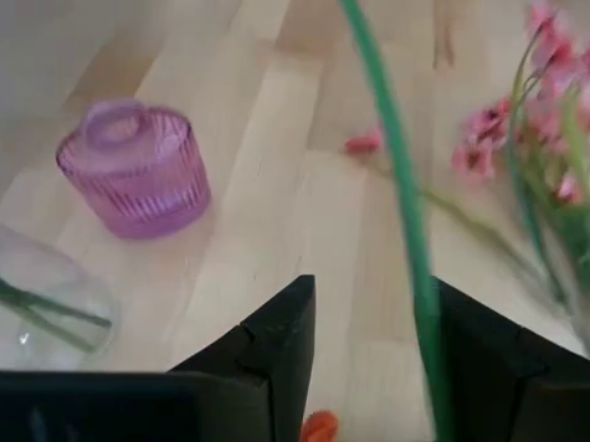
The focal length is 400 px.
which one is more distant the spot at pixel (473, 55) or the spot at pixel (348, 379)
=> The spot at pixel (473, 55).
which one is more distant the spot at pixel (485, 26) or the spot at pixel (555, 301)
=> The spot at pixel (485, 26).
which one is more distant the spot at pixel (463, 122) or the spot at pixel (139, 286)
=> The spot at pixel (463, 122).
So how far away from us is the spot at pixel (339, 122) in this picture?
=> 31.3 centimetres.
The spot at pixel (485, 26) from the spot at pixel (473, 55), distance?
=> 4.8 centimetres.
